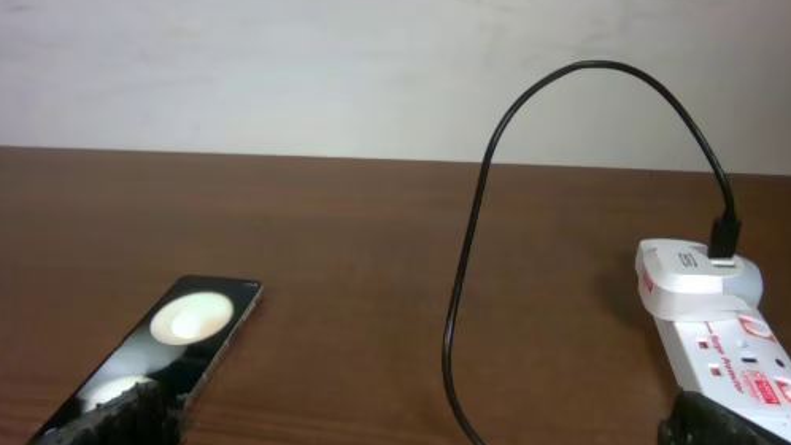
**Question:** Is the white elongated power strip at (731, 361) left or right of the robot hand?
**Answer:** right

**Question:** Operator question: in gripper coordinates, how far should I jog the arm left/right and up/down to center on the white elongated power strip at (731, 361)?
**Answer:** 183 mm to the right; 131 mm down

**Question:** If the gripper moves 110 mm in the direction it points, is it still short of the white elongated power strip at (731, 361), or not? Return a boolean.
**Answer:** true

